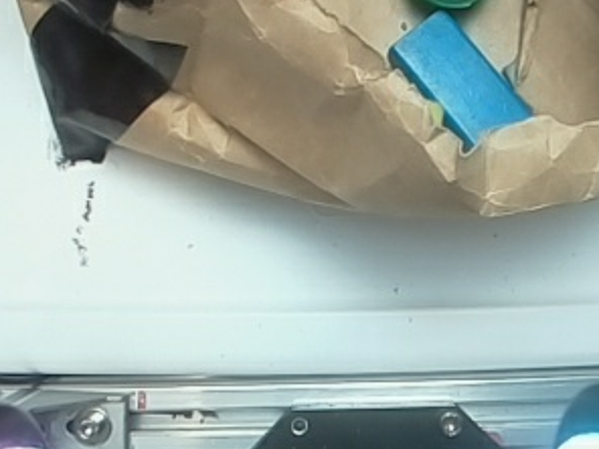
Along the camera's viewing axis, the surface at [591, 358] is 28.5 centimeters out.
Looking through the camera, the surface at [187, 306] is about 28.7 centimeters away.
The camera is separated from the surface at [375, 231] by 28.7 centimeters.
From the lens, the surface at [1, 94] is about 29.1 centimeters away.
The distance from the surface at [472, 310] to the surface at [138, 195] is 15.2 centimeters.
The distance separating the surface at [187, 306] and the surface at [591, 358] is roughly 17.4 centimeters.
